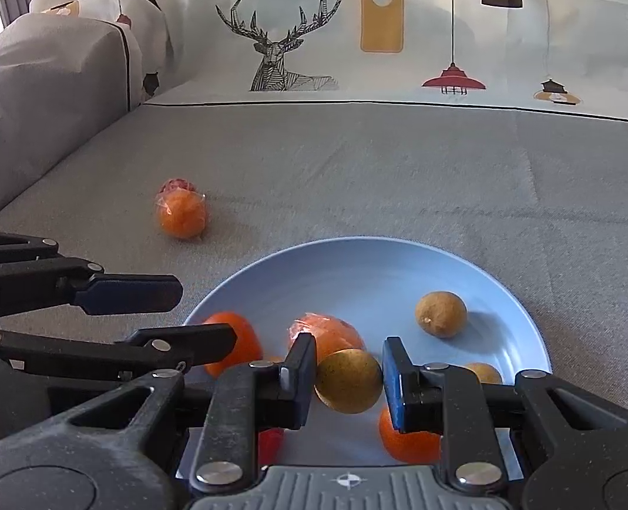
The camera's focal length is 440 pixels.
Locate a brown fruit with one point. If something is missing from the image, reply "absent".
(349, 381)

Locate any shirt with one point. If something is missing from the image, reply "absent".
absent

Q: distance between the spot at pixel (16, 103) and the spot at pixel (279, 11), in cm?
38.8

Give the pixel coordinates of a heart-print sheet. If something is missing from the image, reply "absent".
absent

How far would I have to move to get from the spot at pixel (289, 258) to the spot at pixel (49, 325) in a straight line, in cm?
19.0

